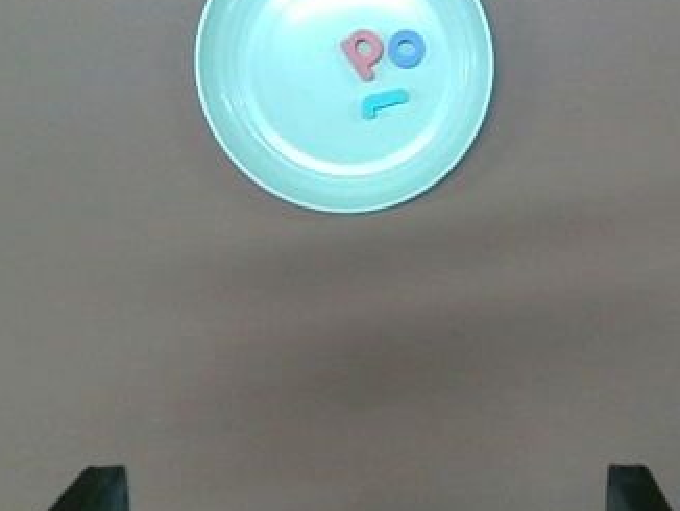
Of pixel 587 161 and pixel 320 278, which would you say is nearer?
pixel 587 161

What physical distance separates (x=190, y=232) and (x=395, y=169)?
0.508ft

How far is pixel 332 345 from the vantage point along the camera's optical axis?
60.5 centimetres

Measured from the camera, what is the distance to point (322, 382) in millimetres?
613

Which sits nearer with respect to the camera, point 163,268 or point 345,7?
point 345,7

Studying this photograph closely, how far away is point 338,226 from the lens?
22.92 inches

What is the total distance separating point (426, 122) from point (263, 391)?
0.234 m

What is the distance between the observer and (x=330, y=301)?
597 millimetres

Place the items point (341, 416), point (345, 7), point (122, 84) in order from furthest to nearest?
point (341, 416) → point (122, 84) → point (345, 7)

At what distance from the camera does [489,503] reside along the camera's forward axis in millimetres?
625

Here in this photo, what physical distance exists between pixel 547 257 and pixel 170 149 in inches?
11.00

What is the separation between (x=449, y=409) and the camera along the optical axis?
1.999ft

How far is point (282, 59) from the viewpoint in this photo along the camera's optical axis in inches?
21.54

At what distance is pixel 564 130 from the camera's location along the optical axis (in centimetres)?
55.0

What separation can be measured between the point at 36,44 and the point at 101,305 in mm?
191

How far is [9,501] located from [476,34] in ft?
1.626

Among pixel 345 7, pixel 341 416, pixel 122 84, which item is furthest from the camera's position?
pixel 341 416

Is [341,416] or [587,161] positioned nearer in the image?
[587,161]

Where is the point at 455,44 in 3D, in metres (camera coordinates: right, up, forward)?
(0.078, 0.142, 0.529)

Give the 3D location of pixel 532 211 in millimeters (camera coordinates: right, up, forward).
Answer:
(138, 31, 566)

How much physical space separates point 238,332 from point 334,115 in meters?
0.176

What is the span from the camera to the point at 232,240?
1.943 feet

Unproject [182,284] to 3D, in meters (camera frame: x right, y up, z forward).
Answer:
(-0.113, -0.020, 0.604)
